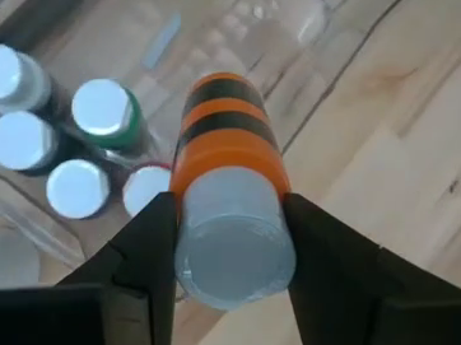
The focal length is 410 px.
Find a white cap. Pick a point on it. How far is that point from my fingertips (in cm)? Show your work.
Where the fingertips would meet: pixel (242, 212), depth ≈ 11.0 cm
White cap: pixel (78, 187), depth ≈ 18.5 cm
Forward = object depth - fingertip depth = 18.5 - 11.0 = 7.5 cm
Right of the fingertips ≈ -6.6 cm
Down from the fingertips ≈ 0.2 cm
Straight-line distance = sqrt(forward^2 + right^2 + down^2) = sqrt(7.5^2 + (-6.6)^2 + 0.2^2) = 10.0 cm
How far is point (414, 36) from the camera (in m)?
0.321
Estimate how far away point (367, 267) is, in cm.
6.8
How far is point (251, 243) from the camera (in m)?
0.080
